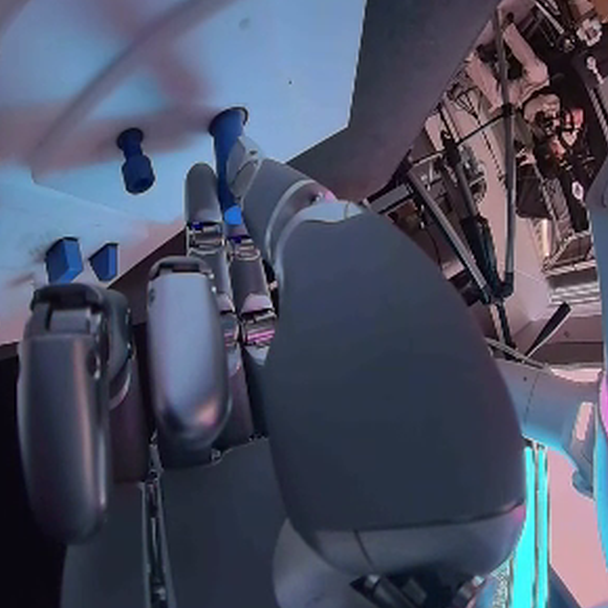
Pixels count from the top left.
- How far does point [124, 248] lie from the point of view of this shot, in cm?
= 19.3
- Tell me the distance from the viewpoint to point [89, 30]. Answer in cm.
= 5.3
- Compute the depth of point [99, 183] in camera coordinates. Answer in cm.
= 11.2
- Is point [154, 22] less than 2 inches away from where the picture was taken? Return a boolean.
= false
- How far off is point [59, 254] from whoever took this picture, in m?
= 0.126
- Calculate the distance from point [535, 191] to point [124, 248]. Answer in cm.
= 331.1
